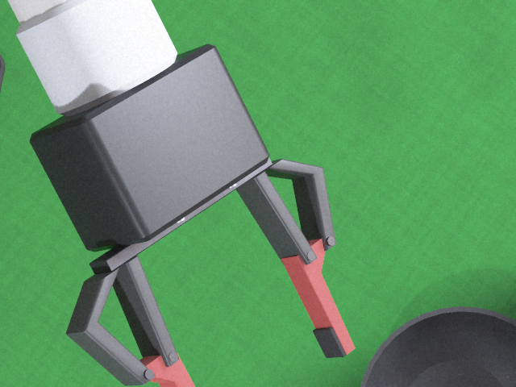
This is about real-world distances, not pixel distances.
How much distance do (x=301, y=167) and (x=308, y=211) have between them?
24 mm

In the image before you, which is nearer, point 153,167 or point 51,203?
point 153,167

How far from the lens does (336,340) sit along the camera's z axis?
0.752 metres

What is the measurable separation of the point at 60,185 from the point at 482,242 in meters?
0.352

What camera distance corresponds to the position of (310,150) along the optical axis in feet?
3.195

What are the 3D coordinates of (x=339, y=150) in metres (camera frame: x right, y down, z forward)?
(0.052, -0.027, 0.974)

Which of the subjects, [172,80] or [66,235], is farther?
[66,235]

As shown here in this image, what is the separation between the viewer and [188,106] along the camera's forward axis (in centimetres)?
69.4

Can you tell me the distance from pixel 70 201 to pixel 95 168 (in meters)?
0.035

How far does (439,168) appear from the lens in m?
0.972

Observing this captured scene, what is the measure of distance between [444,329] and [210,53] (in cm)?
30.3

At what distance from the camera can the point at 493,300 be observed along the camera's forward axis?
95.7 centimetres

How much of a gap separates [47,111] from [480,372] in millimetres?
316

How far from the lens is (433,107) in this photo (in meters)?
0.979

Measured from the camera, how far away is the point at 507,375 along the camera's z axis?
0.941 m

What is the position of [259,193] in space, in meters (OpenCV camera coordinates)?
(0.001, 0.000, 0.737)

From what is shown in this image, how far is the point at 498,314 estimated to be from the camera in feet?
3.003

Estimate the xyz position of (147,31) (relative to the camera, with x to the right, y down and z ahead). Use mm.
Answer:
(-49, -72, 682)

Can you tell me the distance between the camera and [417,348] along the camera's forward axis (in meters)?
0.937

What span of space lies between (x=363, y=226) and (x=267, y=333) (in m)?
0.090

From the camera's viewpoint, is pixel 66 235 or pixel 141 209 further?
pixel 66 235
